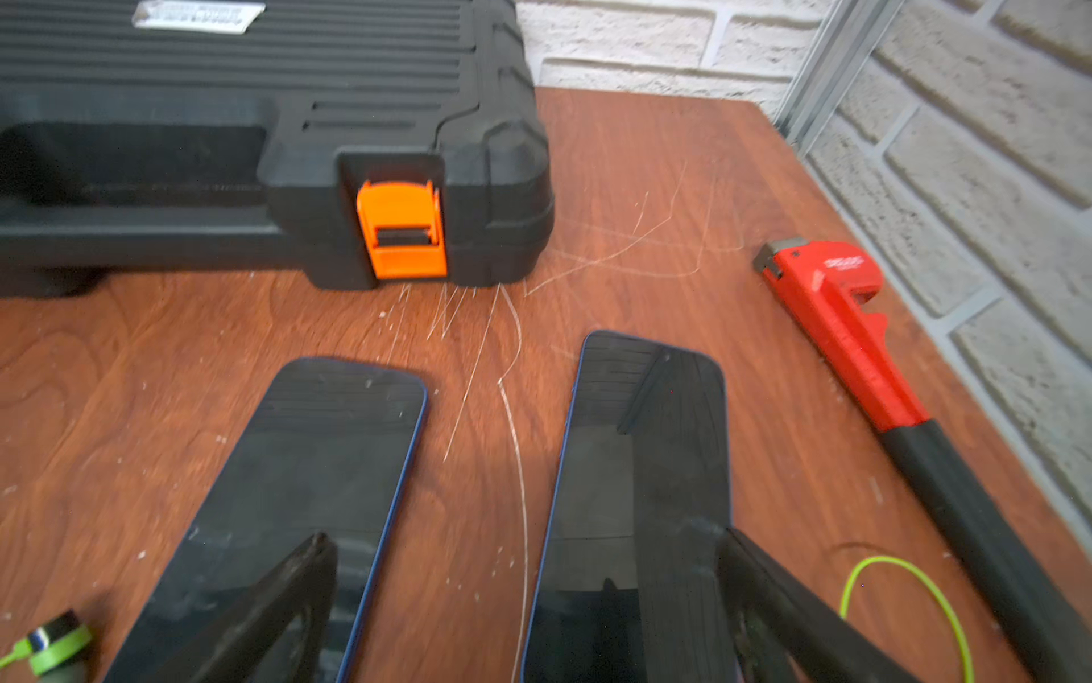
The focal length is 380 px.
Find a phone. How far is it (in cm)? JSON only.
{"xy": [256, 605], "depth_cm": 6.2}
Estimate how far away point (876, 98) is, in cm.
33.2
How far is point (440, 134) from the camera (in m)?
0.164
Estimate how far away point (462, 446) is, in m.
0.165
